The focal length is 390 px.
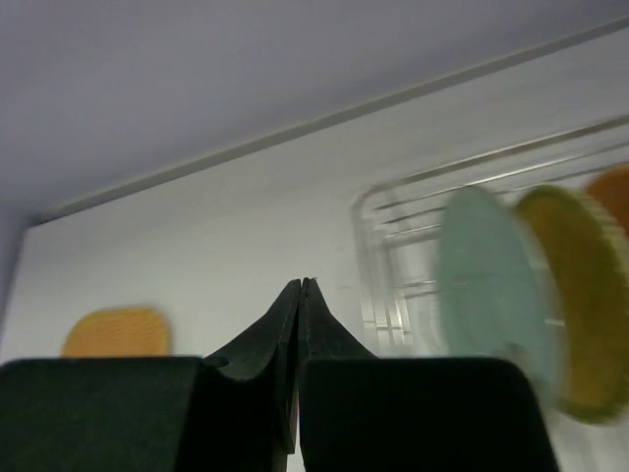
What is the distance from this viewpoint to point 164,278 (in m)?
0.599

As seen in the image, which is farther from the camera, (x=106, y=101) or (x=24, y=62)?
(x=106, y=101)

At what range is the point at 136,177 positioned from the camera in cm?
72.6

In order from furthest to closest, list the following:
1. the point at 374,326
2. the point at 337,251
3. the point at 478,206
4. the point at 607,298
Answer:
the point at 337,251 > the point at 374,326 > the point at 478,206 > the point at 607,298

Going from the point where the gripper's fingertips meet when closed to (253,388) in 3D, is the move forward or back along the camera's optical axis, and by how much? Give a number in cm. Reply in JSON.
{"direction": "back", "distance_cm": 10.6}

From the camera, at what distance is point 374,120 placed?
559mm

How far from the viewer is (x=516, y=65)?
0.504m

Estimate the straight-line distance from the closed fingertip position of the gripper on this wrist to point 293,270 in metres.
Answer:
0.367

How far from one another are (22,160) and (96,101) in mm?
221

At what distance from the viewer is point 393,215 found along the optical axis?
0.488 metres

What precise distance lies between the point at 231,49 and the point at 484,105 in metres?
0.332

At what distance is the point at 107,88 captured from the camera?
0.528 m

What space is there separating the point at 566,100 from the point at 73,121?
0.675m

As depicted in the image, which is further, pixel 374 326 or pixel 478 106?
pixel 478 106

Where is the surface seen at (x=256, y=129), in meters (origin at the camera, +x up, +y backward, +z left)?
(0.177, -0.628, 0.098)

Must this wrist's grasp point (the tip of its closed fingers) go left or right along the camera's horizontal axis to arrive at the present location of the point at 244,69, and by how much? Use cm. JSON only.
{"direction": "left", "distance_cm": 9.2}

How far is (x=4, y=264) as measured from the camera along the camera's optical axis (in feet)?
2.333

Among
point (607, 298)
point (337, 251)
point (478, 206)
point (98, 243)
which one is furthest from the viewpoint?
point (98, 243)

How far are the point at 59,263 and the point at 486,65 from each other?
78.7 centimetres

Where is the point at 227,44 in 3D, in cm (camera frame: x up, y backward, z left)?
(24.3, -48.3, 11.1)

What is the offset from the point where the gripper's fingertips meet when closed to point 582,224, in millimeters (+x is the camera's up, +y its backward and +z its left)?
(29, -122, -193)

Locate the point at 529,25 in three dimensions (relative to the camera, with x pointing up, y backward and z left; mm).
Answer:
(258, -463, -257)

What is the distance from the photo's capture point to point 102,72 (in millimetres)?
503

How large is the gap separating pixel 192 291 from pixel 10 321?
0.416m

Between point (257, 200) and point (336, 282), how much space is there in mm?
192

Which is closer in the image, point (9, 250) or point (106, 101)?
point (106, 101)

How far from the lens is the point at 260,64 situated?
512mm
